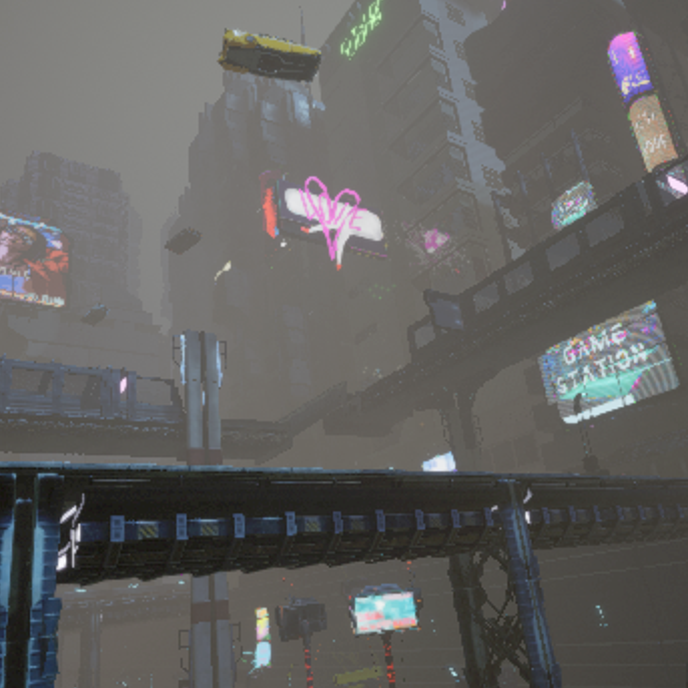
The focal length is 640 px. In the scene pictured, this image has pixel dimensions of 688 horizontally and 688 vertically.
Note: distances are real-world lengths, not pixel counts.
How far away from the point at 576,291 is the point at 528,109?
80.9 feet

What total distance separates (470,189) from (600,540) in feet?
165

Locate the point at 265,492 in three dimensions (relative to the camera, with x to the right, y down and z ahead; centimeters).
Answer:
(-182, 348, 1485)

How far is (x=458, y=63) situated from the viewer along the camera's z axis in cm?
7565

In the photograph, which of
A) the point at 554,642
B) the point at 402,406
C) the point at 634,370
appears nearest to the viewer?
the point at 554,642

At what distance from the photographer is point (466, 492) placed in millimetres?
18376

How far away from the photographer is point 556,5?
53.8 m

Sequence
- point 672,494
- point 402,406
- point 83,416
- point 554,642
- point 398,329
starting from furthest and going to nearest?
point 398,329 → point 402,406 → point 83,416 → point 554,642 → point 672,494

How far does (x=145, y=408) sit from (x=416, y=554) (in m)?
26.2

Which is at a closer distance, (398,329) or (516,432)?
(516,432)

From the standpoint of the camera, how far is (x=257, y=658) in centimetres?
5391

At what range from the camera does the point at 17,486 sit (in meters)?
13.6

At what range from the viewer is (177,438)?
40.9 metres

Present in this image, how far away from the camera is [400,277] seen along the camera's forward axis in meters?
72.0

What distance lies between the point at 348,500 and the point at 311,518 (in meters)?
1.10

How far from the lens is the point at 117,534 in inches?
505

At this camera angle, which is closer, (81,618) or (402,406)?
(402,406)

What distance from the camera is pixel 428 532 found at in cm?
1765

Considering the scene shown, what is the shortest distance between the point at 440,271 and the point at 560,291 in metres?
32.1

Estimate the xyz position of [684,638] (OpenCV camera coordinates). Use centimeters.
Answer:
(1487, 1289, 2718)

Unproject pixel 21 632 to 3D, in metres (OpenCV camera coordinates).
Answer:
(-6.86, 6.16, 13.51)

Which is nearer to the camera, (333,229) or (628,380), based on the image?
(628,380)

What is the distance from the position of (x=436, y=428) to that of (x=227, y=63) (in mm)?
43088
